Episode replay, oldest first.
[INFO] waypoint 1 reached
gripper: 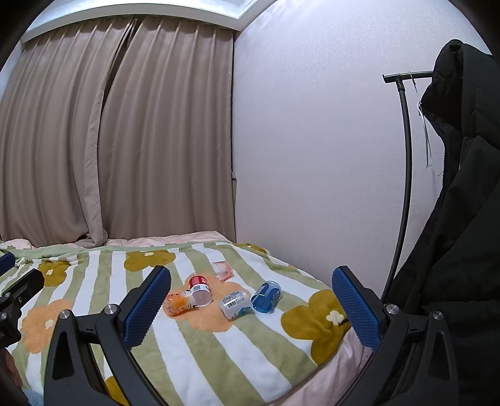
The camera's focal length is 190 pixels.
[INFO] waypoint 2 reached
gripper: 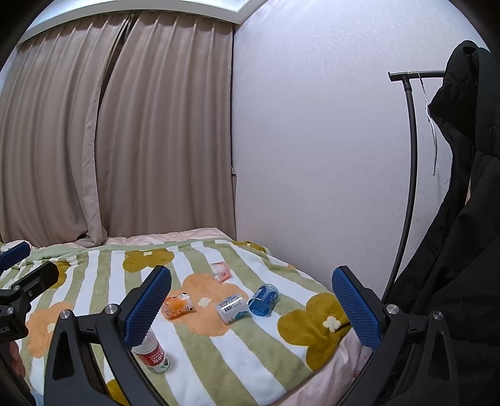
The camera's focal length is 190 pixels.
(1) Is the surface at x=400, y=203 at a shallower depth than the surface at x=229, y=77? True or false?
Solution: True.
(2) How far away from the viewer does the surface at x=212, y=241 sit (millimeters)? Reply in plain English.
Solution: Around 1027 mm.
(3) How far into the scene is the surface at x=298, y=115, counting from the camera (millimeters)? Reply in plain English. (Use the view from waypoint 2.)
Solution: Depth: 796 mm.
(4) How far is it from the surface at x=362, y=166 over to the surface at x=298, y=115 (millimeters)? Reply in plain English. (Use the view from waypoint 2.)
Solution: roughly 402 mm
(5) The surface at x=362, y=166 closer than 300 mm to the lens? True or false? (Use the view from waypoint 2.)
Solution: False.
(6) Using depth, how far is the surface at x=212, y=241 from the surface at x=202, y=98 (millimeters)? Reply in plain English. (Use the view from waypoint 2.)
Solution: 1017 mm or so.
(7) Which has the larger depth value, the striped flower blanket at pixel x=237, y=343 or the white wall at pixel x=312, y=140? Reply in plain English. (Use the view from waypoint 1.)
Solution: The white wall is more distant.
